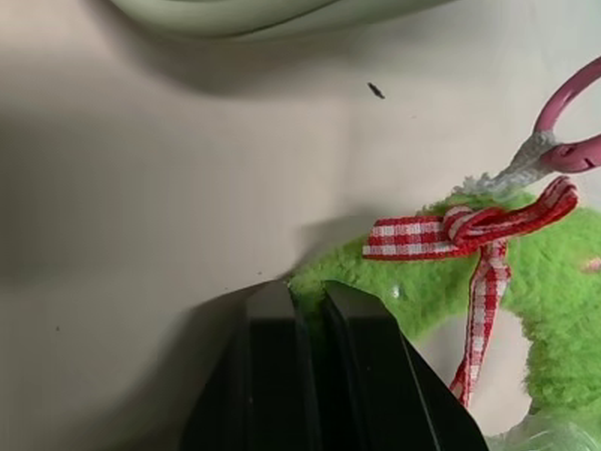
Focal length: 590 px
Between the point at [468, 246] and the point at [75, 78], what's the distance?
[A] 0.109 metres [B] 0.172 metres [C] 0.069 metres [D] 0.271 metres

[C] 0.069 metres

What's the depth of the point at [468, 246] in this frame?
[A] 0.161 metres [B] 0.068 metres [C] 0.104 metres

[C] 0.104 metres

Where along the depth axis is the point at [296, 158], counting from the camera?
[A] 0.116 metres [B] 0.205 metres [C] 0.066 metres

[A] 0.116 metres

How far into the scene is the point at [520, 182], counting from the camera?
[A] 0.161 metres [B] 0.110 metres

[B] 0.110 metres

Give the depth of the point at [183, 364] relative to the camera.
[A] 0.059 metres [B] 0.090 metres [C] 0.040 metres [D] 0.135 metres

[B] 0.090 metres

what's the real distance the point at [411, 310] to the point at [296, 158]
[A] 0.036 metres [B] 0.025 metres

[A] 0.036 metres

